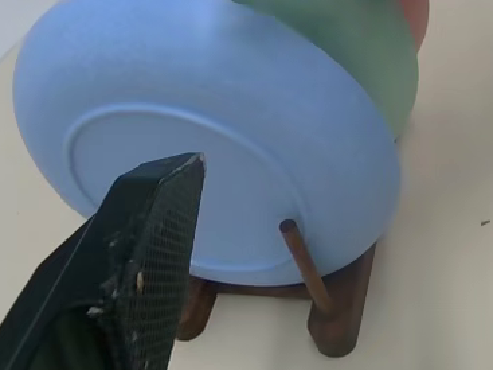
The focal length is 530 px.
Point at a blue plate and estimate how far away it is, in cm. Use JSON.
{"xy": [135, 74], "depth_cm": 17.6}
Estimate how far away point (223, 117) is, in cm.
17.9
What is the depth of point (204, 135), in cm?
18.5
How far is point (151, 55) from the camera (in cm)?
17.2
